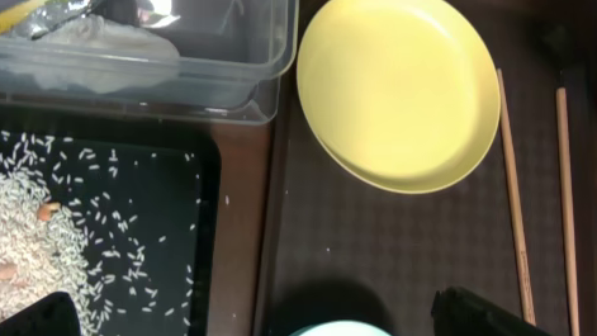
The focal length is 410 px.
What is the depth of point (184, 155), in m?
0.321
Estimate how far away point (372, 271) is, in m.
0.332
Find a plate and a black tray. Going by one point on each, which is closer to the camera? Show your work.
Plate: pixel (399, 90), depth ≈ 36.4 cm
Black tray: pixel (169, 162), depth ≈ 31.8 cm
Comparison: 31.8 < 36.4
Answer: black tray
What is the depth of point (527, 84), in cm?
39.2
